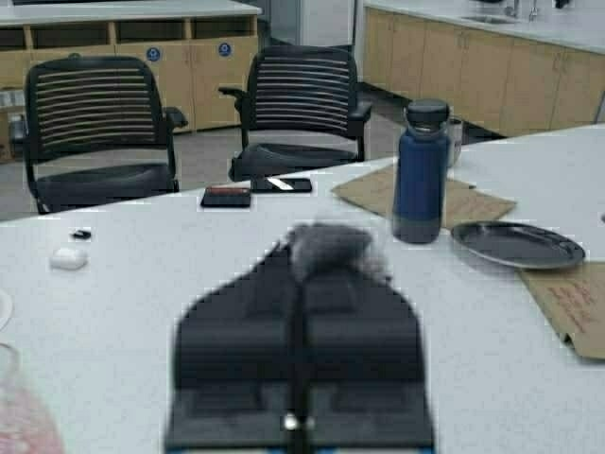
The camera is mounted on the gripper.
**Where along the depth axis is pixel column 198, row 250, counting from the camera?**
101.8 centimeters

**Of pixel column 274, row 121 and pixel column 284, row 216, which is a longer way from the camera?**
pixel column 274, row 121

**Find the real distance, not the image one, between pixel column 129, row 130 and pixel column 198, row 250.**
119.6 centimeters

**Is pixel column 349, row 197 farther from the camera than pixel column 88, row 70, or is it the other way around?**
pixel column 88, row 70

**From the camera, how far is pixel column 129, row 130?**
207.2 centimeters

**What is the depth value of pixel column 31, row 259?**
98.5 centimeters

